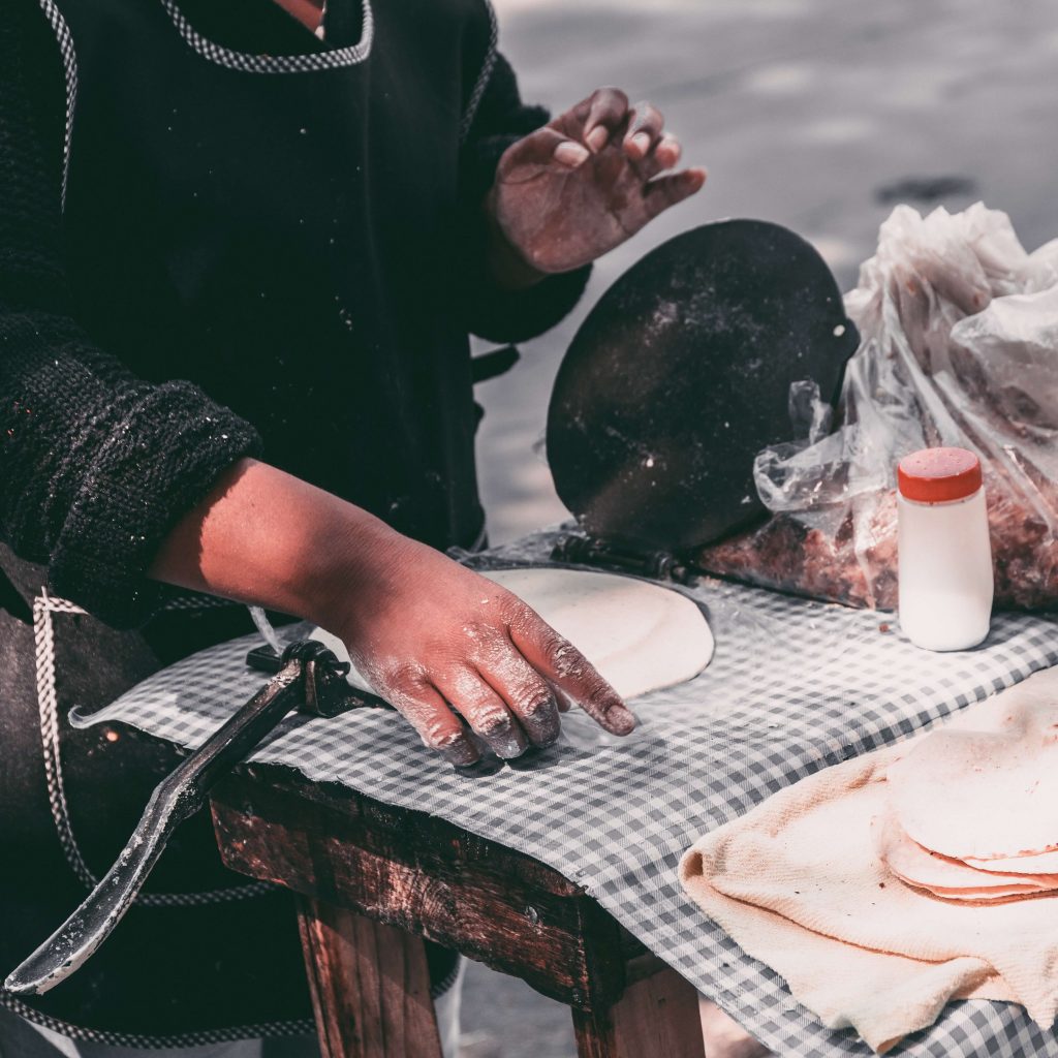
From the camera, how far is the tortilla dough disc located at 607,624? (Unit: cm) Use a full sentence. The distance from the camera to the tortilla dough disc located at 607,624 is 127.1 centimetres.
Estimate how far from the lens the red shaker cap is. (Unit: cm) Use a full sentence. The z-distance from the camera to the red shaker cap is 119.5 centimetres.
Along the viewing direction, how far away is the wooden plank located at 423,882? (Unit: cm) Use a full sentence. The z-distance from the camera to the wooden plank located at 423,882 is 110.1 centimetres.
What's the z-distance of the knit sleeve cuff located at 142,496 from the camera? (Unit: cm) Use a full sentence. The knit sleeve cuff located at 142,496 is at a depth of 112.7 centimetres.
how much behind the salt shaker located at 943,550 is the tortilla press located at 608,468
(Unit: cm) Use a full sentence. The depth of the tortilla press located at 608,468 minus the depth of the salt shaker located at 943,550 comes out to 19.2 centimetres.
